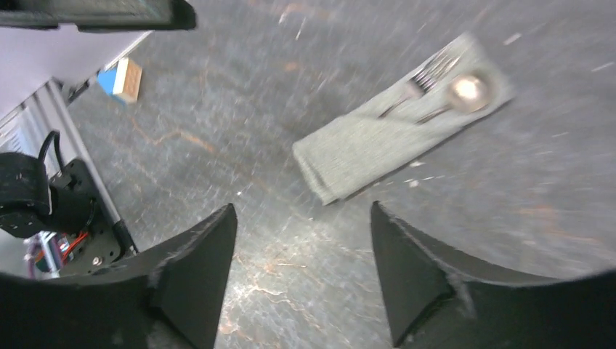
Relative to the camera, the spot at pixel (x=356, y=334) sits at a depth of 33cm.
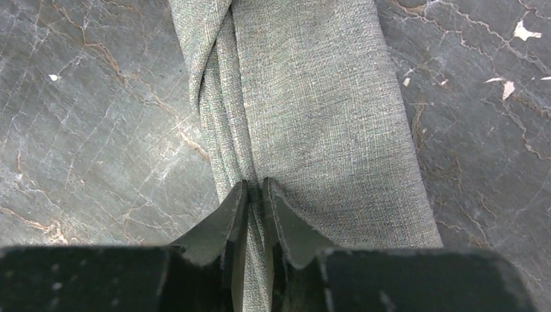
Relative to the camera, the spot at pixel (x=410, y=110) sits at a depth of 15cm.
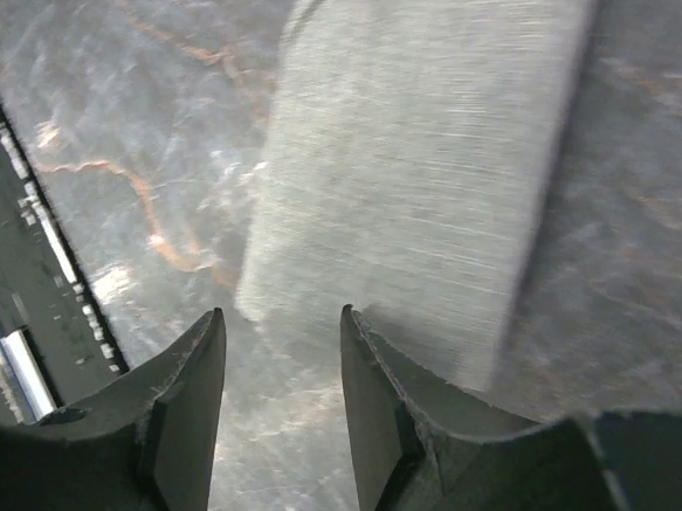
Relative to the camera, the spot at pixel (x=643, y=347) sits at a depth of 17cm.
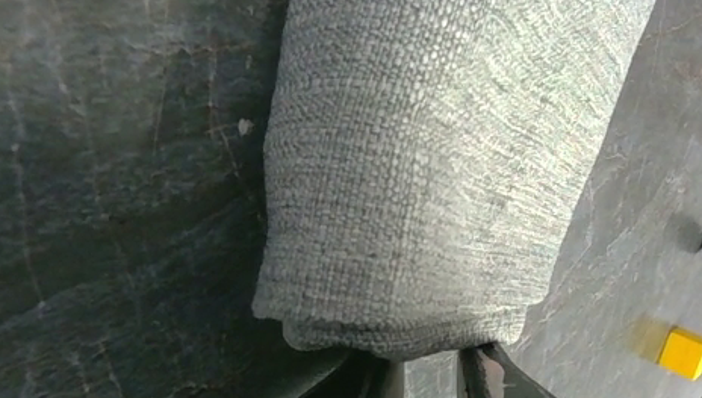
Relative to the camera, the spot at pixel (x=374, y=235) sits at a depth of 9cm.
